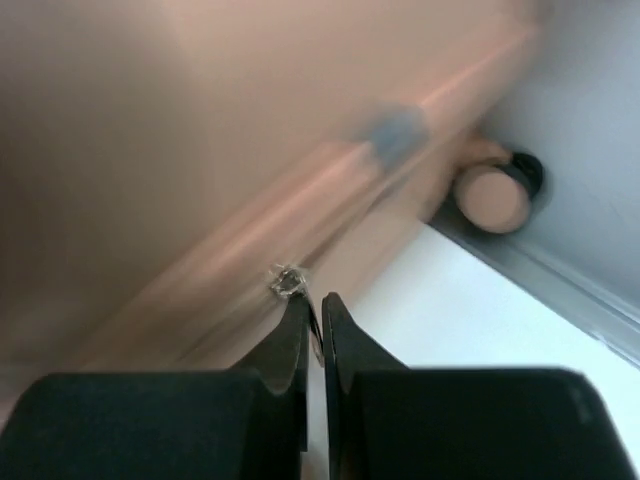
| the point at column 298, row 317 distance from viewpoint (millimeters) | 116 |
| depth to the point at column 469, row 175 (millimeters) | 283 |
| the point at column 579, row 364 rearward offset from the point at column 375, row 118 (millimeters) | 82 |
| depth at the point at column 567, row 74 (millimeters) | 242 |
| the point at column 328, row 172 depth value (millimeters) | 125 |
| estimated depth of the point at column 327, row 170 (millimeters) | 126 |
